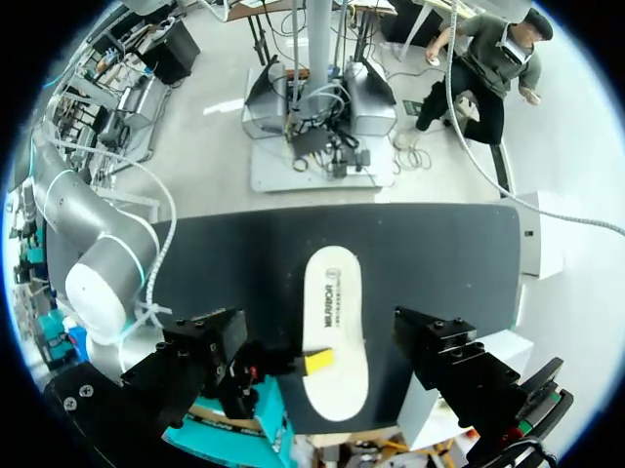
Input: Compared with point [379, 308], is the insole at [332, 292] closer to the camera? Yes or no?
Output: Yes
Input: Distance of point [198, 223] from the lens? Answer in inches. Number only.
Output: 16.8
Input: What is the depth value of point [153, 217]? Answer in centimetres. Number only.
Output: 112.3
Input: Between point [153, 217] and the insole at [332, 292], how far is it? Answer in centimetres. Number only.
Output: 150.3
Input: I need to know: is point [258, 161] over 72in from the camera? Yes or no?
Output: No
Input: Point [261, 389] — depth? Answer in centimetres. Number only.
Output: 36.7
